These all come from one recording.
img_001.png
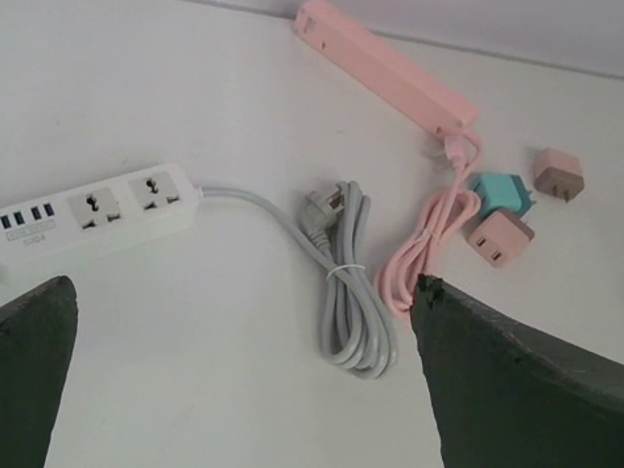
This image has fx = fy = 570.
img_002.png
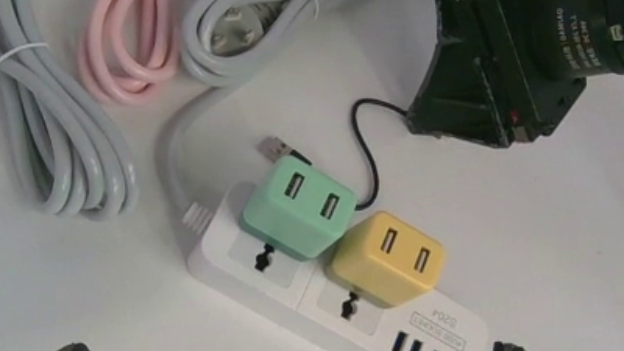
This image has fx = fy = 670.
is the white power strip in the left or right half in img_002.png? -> right
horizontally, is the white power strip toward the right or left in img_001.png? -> left
